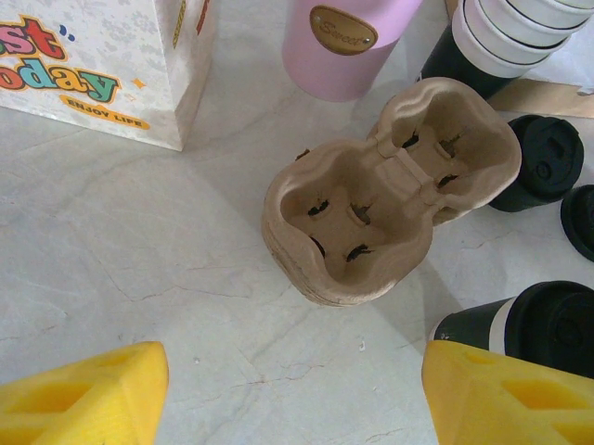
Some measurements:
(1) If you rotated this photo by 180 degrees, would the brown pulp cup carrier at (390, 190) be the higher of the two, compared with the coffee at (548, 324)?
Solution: no
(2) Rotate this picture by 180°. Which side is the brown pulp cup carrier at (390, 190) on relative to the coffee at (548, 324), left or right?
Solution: right
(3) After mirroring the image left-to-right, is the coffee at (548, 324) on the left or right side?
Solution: left
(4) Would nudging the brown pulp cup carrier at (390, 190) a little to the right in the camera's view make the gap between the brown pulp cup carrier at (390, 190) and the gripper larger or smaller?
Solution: larger
